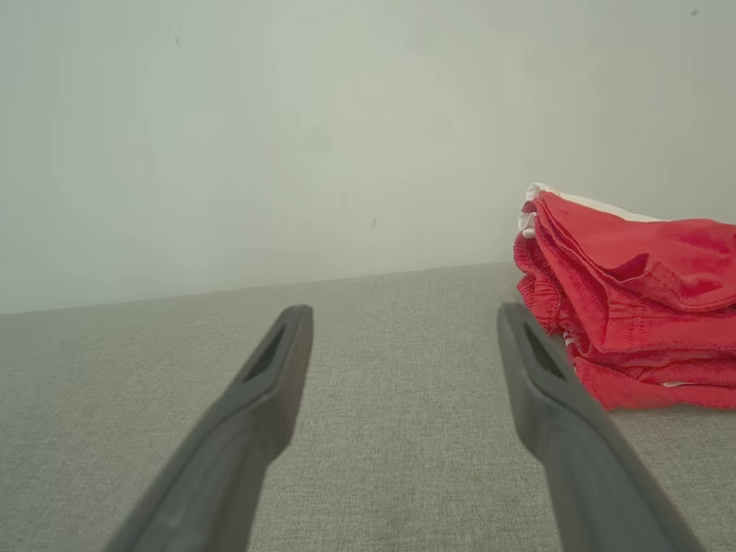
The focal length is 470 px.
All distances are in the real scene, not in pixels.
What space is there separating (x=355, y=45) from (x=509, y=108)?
176mm

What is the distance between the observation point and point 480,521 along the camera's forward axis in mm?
198

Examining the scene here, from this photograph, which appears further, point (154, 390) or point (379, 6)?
point (379, 6)

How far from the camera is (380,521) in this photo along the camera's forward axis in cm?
20.8

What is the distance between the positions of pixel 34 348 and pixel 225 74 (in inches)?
12.71

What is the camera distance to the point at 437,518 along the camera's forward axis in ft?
0.666

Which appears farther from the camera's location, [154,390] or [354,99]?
[354,99]

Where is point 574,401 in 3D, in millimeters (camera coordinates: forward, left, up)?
(77, -35, -22)

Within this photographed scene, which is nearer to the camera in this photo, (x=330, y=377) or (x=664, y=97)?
(x=330, y=377)

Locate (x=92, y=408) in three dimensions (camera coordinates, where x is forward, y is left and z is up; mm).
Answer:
(315, 173, -84)

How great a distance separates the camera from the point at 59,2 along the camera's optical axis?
0.519m

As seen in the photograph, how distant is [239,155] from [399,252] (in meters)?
0.219

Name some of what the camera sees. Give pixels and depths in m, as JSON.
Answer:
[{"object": "garment", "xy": [696, 307], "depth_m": 0.212}]

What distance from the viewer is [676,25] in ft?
1.411

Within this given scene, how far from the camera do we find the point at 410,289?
0.395 meters

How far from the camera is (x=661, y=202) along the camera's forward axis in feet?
1.670

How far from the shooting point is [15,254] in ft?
2.203

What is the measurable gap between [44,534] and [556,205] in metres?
0.332
